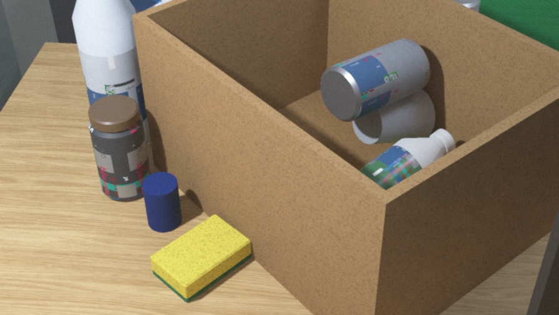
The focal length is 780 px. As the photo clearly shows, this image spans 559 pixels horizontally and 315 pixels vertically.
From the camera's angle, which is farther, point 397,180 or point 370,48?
point 370,48

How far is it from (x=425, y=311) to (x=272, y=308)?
0.527 feet

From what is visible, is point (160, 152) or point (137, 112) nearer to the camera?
point (137, 112)

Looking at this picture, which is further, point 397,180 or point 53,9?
point 53,9

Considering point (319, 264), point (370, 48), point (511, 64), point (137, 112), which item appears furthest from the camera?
point (370, 48)

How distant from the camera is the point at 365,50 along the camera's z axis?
1033mm

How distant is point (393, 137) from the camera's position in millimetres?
937

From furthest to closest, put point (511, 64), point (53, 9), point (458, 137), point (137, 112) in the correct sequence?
point (53, 9), point (458, 137), point (137, 112), point (511, 64)

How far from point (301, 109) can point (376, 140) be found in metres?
0.194

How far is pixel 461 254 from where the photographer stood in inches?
30.64

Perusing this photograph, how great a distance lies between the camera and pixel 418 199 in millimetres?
661

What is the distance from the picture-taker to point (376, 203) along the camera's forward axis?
0.640m

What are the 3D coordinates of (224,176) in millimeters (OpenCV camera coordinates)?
(-60, 21, 852)

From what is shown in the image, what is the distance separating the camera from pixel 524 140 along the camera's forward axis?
73.8 cm

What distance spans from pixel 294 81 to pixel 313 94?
4.9 cm

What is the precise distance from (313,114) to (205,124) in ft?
0.927

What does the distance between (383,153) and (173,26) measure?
0.283m

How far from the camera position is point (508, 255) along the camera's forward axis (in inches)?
33.93

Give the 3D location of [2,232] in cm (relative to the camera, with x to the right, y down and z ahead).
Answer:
(-32.7, 8.8, 92.0)

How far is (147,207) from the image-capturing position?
0.899 m

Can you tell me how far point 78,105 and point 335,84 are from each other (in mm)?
427

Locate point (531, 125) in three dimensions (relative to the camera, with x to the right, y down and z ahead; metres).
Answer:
(0.237, -0.030, 0.731)

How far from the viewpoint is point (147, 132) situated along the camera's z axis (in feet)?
3.399
